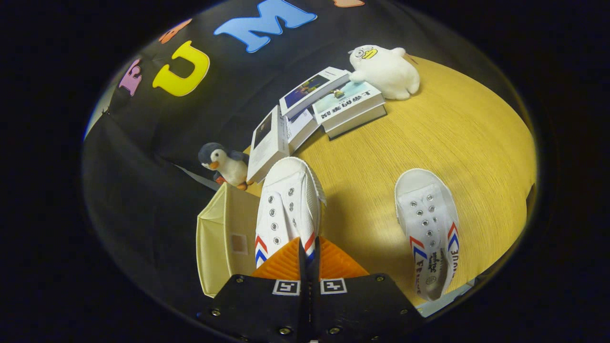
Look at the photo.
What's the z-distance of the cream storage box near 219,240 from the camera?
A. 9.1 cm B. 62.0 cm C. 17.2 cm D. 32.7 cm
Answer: D
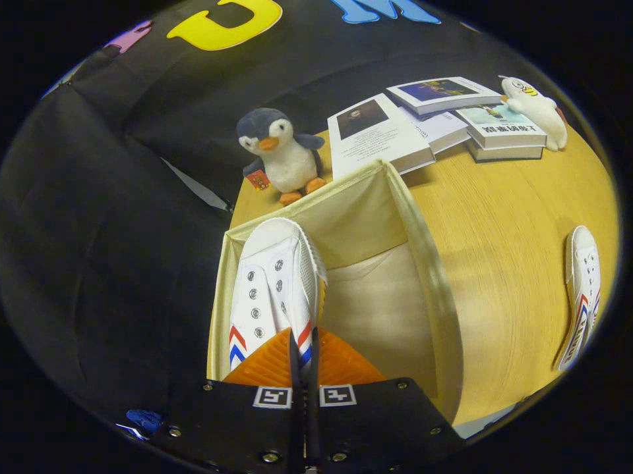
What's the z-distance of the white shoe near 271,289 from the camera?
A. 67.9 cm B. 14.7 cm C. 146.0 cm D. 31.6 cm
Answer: B
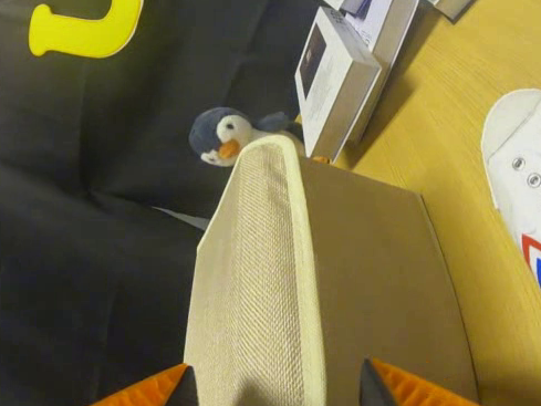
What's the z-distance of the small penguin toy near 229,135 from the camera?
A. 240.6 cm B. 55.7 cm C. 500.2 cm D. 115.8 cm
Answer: B
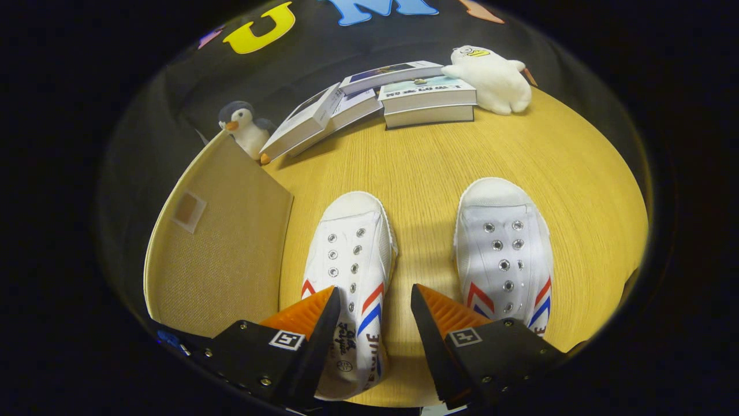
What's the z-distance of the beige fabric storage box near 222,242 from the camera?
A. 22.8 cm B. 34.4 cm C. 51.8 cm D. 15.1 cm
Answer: D
